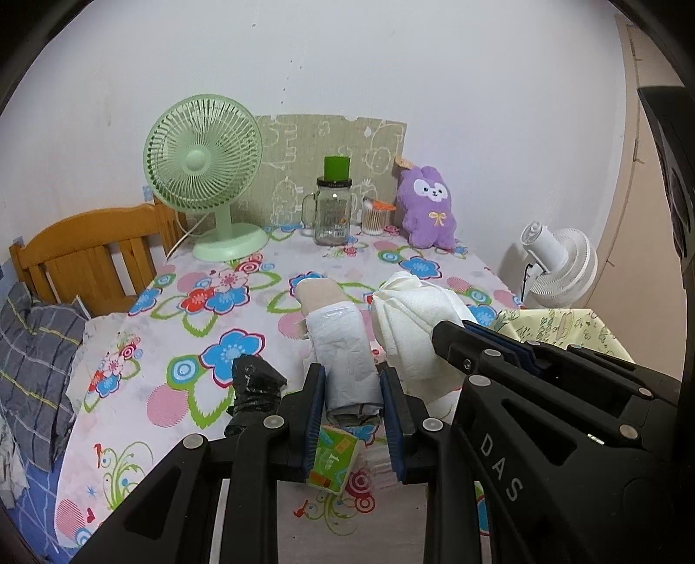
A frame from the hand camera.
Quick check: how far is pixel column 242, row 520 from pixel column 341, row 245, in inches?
21.5
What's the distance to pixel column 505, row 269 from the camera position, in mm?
859
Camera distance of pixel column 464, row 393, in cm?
7.0
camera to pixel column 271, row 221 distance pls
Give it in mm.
637
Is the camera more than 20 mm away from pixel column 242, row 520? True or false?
true
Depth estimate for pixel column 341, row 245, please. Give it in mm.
558
